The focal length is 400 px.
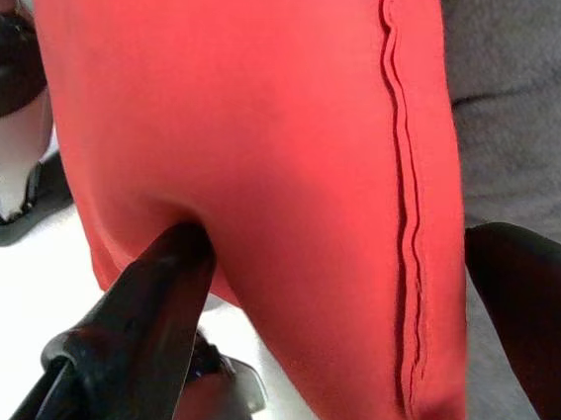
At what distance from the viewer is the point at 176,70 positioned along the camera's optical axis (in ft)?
0.246

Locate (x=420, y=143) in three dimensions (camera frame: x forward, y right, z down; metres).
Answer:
(0.067, 0.023, -0.011)

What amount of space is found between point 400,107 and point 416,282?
0.032m

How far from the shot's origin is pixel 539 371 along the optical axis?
0.075 meters

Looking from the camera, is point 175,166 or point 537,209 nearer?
point 175,166

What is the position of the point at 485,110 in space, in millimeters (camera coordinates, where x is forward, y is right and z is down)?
(97, 50, -24)

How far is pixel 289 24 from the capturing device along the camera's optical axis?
0.064 meters

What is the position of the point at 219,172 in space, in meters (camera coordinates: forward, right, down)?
(0.077, -0.012, -0.007)

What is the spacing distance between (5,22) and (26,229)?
0.345 m

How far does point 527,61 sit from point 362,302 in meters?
0.064

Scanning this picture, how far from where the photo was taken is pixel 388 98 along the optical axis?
6.5 centimetres

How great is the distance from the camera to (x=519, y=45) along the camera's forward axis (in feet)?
0.277

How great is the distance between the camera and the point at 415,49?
65 mm

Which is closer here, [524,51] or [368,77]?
[368,77]

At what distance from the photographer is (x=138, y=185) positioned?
0.094 m

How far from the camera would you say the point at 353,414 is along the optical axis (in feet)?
0.275

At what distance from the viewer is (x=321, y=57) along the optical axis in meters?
0.064

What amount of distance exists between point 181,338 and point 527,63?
0.301 feet

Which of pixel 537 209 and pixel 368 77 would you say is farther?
pixel 537 209

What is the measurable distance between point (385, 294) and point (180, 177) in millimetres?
47

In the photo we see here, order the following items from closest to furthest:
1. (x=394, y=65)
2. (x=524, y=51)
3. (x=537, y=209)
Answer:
(x=394, y=65)
(x=524, y=51)
(x=537, y=209)

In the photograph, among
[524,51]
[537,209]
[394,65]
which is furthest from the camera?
[537,209]

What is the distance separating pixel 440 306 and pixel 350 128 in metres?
0.038
